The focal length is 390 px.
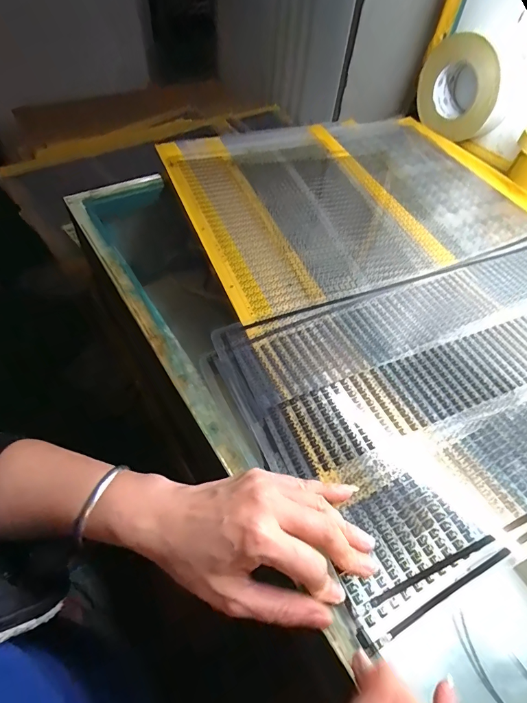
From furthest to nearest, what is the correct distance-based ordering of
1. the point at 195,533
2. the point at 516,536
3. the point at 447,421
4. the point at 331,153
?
1. the point at 331,153
2. the point at 447,421
3. the point at 516,536
4. the point at 195,533

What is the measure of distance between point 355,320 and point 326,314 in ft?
0.096

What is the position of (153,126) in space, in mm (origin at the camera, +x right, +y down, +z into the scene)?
(-302, -616, 1063)

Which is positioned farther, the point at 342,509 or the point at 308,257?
the point at 308,257

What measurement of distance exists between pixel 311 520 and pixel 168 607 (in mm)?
271

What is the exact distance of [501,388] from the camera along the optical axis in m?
0.348

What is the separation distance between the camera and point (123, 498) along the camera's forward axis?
0.262 metres

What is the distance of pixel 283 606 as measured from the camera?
0.228 meters

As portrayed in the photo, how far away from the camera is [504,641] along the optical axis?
0.404 m

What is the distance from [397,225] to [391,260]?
0.241 feet

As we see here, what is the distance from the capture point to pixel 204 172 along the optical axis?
53.2 cm

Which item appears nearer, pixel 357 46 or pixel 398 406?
pixel 398 406

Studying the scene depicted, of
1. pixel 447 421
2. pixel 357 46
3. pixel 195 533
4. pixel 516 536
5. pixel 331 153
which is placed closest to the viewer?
pixel 195 533

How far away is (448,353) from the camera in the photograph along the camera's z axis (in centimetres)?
36.9

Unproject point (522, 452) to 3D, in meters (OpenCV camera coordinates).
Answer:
(0.206, 0.080, 0.309)

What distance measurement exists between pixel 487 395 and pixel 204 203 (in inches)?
15.08

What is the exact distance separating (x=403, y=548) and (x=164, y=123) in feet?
3.865

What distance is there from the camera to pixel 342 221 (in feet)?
1.604

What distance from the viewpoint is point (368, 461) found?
29.8cm

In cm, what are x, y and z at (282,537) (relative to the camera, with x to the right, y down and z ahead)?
(1.1, 10.8, 22.6)

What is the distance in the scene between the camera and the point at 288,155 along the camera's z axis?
22.84 inches

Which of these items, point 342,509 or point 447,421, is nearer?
point 342,509

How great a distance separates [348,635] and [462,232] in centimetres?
46.5
